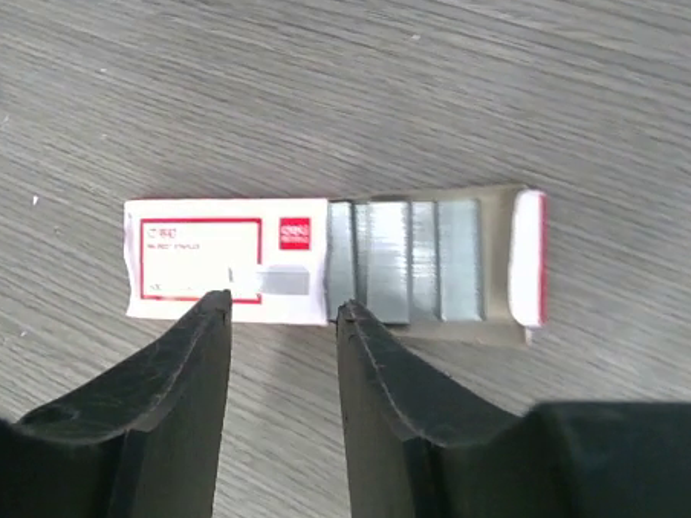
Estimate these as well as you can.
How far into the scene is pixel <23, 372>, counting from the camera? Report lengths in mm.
212
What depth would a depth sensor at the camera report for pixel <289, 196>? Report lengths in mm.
192
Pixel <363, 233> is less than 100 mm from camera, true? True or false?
False.
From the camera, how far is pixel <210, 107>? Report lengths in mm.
196
